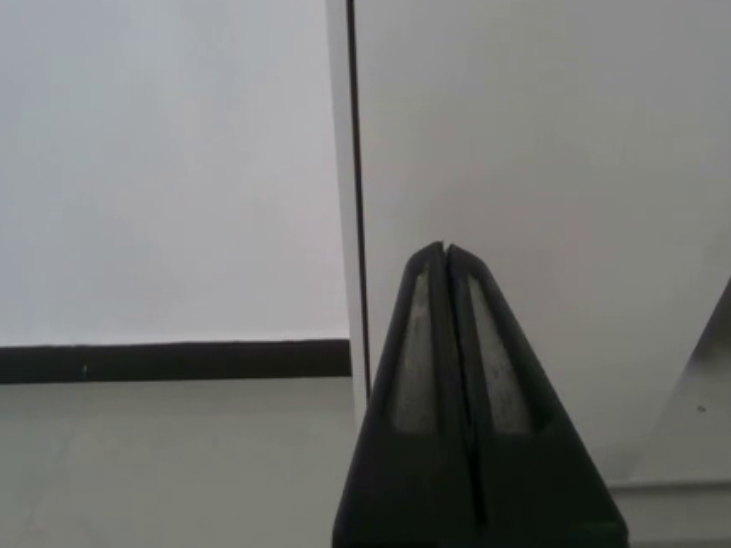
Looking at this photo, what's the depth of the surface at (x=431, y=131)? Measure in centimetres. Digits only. 26.6
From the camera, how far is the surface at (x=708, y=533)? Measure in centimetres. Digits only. 56.9
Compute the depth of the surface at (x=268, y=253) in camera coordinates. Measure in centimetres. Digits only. 63.9
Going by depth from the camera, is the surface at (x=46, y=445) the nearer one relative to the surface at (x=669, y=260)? No.
